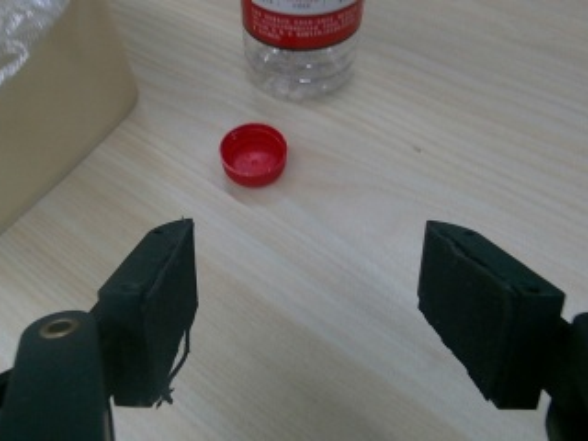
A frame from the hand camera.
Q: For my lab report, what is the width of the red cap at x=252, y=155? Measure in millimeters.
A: My estimate is 33 millimeters.
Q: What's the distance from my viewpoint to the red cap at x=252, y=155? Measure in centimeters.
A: Close to 20.4 centimeters.
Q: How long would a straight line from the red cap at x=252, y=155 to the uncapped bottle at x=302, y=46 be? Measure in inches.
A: Looks like 2.2 inches.
